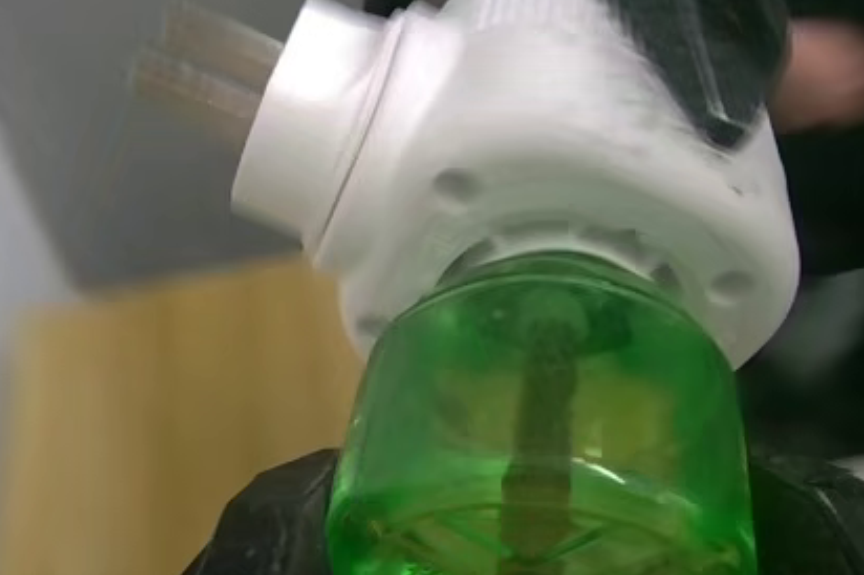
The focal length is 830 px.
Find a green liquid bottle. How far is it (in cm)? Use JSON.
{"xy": [512, 565], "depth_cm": 7.8}
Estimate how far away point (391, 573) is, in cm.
8.2
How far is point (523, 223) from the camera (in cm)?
8.8
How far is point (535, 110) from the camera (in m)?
0.09
